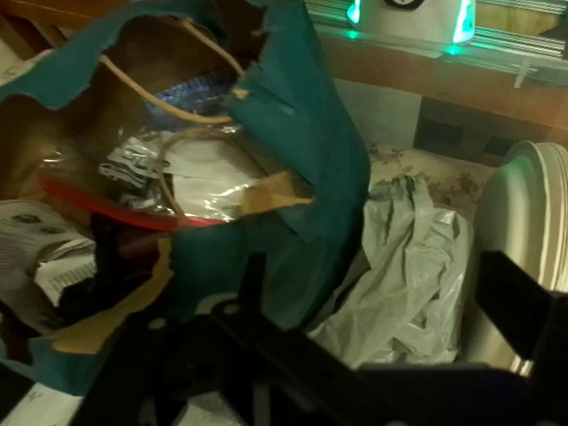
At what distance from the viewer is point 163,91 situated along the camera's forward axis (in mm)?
446

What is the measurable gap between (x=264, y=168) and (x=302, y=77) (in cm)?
12.9

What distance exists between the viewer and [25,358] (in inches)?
10.89

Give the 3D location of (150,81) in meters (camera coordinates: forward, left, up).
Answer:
(0.429, 0.130, 0.128)

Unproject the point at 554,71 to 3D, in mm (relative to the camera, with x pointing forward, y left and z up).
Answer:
(374, -237, 124)

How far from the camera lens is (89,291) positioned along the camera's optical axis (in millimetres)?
355

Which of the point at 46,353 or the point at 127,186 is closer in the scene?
the point at 46,353

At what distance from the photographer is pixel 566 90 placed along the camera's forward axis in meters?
0.383

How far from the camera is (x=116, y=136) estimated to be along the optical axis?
0.394 meters

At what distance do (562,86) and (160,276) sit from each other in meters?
0.378

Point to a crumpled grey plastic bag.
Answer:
(411, 267)

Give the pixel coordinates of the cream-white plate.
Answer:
(512, 213)

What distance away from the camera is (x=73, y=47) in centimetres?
30.0

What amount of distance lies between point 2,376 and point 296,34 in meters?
0.584

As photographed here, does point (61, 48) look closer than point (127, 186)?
Yes

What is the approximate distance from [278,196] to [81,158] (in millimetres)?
222

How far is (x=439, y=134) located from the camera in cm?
51.6

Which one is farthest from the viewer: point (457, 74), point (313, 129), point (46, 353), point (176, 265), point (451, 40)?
point (451, 40)

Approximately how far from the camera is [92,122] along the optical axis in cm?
39.5
